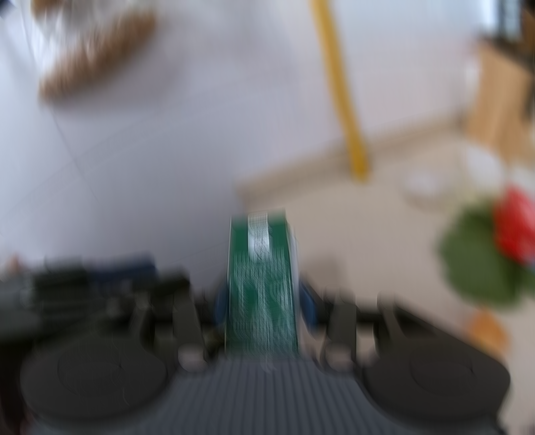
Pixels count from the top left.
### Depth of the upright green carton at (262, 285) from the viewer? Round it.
12 cm

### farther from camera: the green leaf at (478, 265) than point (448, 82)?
no

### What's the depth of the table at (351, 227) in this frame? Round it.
30 cm

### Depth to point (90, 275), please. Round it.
16 cm

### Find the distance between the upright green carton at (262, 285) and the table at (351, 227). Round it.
20 cm

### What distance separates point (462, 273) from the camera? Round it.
19 cm

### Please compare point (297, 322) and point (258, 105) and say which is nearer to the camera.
point (297, 322)

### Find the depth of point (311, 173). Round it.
38 cm

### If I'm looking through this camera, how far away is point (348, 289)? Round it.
23 cm

